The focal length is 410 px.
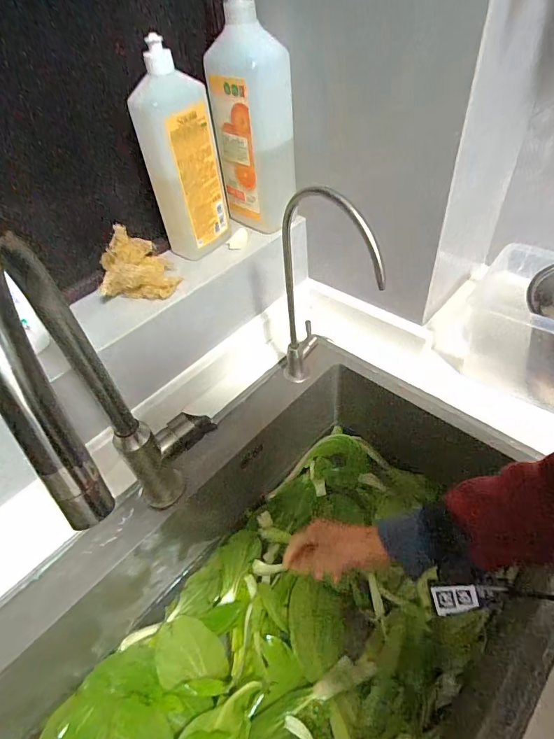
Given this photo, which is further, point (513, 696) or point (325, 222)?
point (325, 222)

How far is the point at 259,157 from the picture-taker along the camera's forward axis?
20.89 inches

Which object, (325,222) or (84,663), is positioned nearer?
(84,663)

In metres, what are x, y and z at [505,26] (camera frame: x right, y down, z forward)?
(0.227, -0.341, 0.407)

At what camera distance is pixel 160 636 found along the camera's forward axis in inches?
20.84

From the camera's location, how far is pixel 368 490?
0.64 m

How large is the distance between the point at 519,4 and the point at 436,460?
51.6cm

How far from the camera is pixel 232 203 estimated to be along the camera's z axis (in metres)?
0.60

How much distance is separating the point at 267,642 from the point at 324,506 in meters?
0.20

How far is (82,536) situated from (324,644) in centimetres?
33.2

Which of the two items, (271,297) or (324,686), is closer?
(324,686)

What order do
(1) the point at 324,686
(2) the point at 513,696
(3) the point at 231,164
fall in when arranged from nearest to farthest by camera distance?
(2) the point at 513,696 → (1) the point at 324,686 → (3) the point at 231,164

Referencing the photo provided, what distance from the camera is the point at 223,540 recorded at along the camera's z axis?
1.998 feet

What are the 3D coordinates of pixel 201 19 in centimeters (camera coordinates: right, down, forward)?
(-8.6, -39.8, 46.7)

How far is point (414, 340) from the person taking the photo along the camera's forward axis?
2.029 feet

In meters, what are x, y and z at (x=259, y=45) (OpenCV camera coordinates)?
(-0.019, -0.347, 0.440)

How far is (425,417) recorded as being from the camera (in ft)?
1.86

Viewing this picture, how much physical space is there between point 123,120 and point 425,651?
0.72 meters

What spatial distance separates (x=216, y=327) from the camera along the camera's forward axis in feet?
2.01

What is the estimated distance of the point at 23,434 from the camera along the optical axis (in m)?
0.18

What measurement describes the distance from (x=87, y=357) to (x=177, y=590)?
15.33 inches

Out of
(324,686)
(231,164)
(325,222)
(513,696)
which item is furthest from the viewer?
(325,222)

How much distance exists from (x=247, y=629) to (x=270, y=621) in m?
0.03
